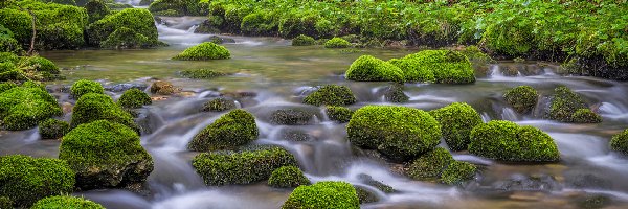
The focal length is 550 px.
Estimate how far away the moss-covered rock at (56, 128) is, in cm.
684.8
